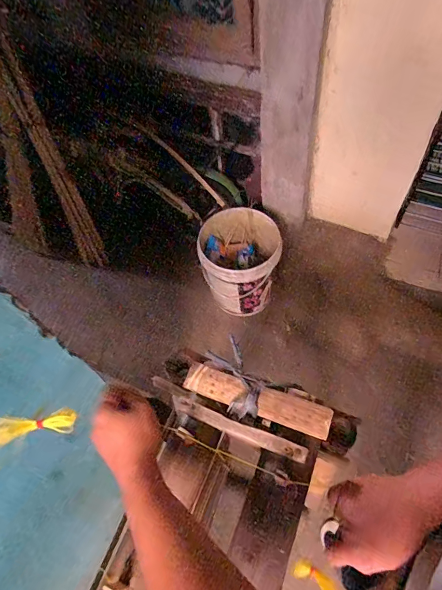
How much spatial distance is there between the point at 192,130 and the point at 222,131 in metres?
0.119

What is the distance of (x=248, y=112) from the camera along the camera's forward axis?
1.350 meters

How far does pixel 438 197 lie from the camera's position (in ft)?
5.489

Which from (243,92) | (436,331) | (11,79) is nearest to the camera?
(243,92)

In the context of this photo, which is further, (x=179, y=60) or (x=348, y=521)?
(x=179, y=60)

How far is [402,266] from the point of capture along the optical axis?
172.7cm

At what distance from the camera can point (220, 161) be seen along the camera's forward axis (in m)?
1.567

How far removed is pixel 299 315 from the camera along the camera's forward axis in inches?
62.36

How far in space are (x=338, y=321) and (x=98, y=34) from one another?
1424 mm

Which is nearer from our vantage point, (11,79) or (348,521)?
(348,521)

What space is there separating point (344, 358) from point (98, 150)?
4.388 feet

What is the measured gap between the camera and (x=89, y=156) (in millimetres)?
1582

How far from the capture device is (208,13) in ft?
4.096

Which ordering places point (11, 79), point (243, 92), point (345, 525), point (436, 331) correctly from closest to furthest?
1. point (345, 525)
2. point (243, 92)
3. point (11, 79)
4. point (436, 331)

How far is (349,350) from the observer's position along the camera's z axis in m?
1.608

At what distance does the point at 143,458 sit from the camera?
44.0 cm

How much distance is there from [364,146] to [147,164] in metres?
0.869

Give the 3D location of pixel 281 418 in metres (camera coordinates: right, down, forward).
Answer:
(0.083, 0.169, 0.522)

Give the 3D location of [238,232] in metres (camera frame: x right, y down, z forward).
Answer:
(0.072, -0.251, 1.517)

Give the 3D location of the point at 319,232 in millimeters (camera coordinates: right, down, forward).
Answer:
(476, -302, 1801)

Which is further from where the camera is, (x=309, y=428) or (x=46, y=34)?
(x=46, y=34)

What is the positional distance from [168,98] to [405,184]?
102.4 cm

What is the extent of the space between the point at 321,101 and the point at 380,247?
2.650ft
